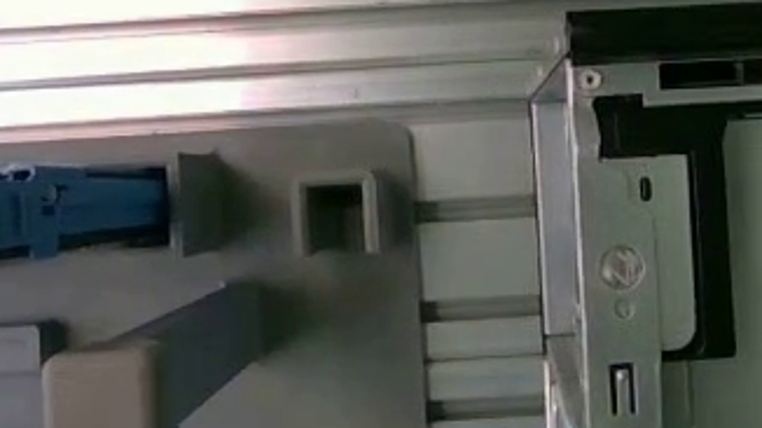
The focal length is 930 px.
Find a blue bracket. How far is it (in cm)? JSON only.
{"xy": [17, 209], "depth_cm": 22.2}
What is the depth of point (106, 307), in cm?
36.0
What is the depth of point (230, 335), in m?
0.322
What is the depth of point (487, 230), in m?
0.371
